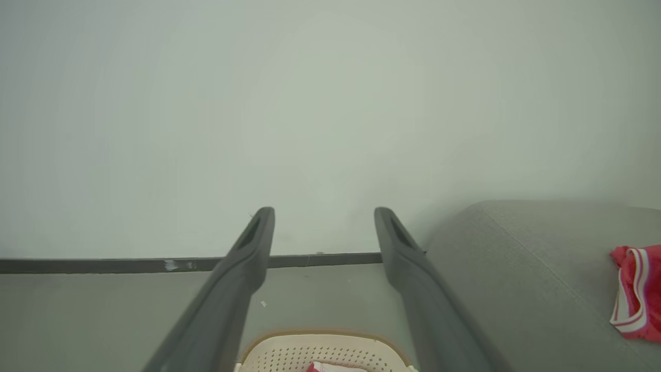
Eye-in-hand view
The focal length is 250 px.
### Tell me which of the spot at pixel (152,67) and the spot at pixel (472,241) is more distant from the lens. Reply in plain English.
The spot at pixel (472,241), it's more distant.

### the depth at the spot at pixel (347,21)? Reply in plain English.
Somewhere near 40.2 cm.

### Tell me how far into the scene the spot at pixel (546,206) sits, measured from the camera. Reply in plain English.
The spot at pixel (546,206) sits about 56.5 cm away.

